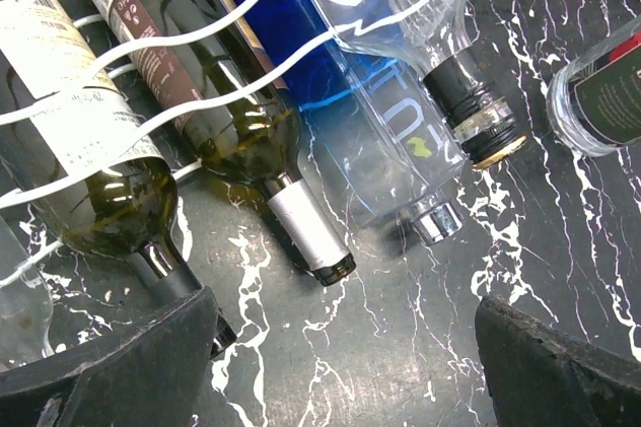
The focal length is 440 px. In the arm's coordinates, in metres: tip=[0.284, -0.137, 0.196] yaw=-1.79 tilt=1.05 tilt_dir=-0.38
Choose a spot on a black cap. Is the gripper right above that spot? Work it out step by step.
Black cap: pixel (463, 88)
Going straight down, the gripper lands at: (276, 307)
Error right in the image ≈ 0.064 m
Error up in the image ≈ 0.098 m
Image right, in the arm's axes = (cos(yaw), sin(yaw)) = (cos(-1.79), sin(-1.79)) = (-0.217, -0.976)
Image up, in the arm's axes = (-sin(yaw), cos(yaw)) = (0.976, -0.217)
Move = error right × image right + error up × image up = 0.064 × (-0.217, -0.976) + 0.098 × (0.976, -0.217) = (0.082, -0.084) m
Goal = tip + move = (0.284, -0.137) + (0.082, -0.084) = (0.366, -0.221) m
Length of the move = √(0.082² + (-0.084)²) = 0.117 m
Lined up (within 0.02 m)? 0.117 ≥ 0.02, so no
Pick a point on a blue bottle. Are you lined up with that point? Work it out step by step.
Blue bottle: pixel (370, 112)
Going straight down, the gripper lands at: (276, 307)
Error right in the image ≈ 0.046 m
Error up in the image ≈ 0.121 m
Image right, in the arm's axes = (cos(yaw), sin(yaw)) = (cos(-1.79), sin(-1.79)) = (-0.217, -0.976)
Image up, in the arm's axes = (-sin(yaw), cos(yaw)) = (0.976, -0.217)
Move = error right × image right + error up × image up = 0.046 × (-0.217, -0.976) + 0.121 × (0.976, -0.217) = (0.108, -0.071) m
Goal = tip + move = (0.284, -0.137) + (0.108, -0.071) = (0.392, -0.208) m
Length of the move = √(0.108² + (-0.071)²) = 0.129 m
Lined up (within 0.02 m)? 0.129 ≥ 0.02, so no
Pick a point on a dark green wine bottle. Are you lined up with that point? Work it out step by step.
Dark green wine bottle: pixel (241, 134)
Going straight down, the gripper lands at: (276, 307)
Error right in the image ≈ -0.032 m
Error up in the image ≈ 0.102 m
Image right, in the arm's axes = (cos(yaw), sin(yaw)) = (cos(-1.79), sin(-1.79)) = (-0.217, -0.976)
Image up, in the arm's axes = (-sin(yaw), cos(yaw)) = (0.976, -0.217)
Move = error right × image right + error up × image up = -0.032 × (-0.217, -0.976) + 0.102 × (0.976, -0.217) = (0.106, 0.009) m
Goal = tip + move = (0.284, -0.137) + (0.106, 0.009) = (0.390, -0.128) m
Length of the move = √(0.106² + 0.009²) = 0.106 m
Lined up (within 0.02 m)? 0.106 ≥ 0.02, so no
